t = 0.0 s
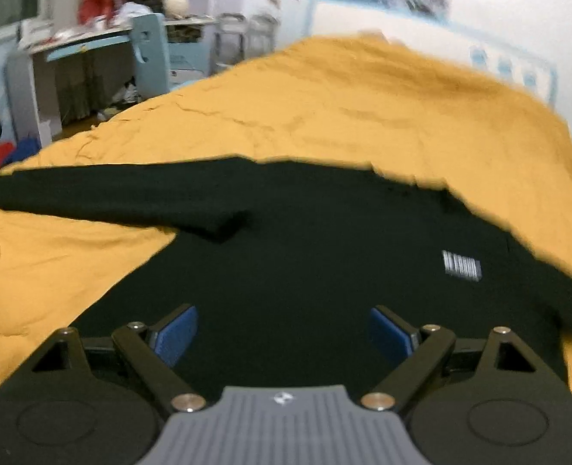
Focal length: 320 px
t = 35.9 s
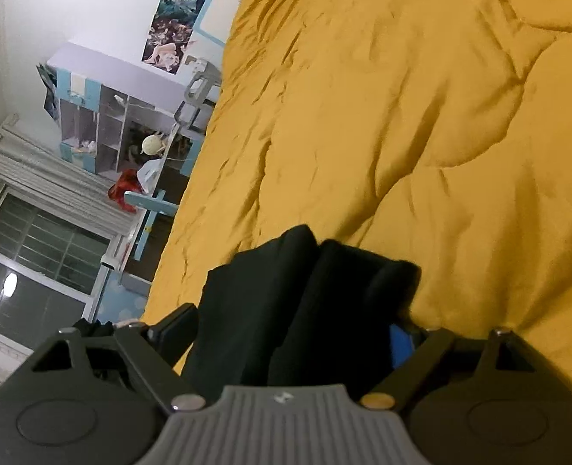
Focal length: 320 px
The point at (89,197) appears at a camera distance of 2.8m.
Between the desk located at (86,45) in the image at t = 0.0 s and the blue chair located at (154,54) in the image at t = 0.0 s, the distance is 1.0m.
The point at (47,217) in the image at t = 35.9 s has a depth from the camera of 2.8m.
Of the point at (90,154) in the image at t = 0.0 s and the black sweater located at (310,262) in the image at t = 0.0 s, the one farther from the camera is the point at (90,154) in the image at t = 0.0 s.
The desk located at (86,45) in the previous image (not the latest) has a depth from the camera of 1.6m.
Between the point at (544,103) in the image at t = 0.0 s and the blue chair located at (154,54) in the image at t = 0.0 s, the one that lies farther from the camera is the point at (544,103) in the image at t = 0.0 s.
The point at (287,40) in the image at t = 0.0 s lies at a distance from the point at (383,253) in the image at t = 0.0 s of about 1.9m.
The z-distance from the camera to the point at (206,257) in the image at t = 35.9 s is 0.5m.
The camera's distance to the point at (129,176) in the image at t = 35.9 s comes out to 2.8m.
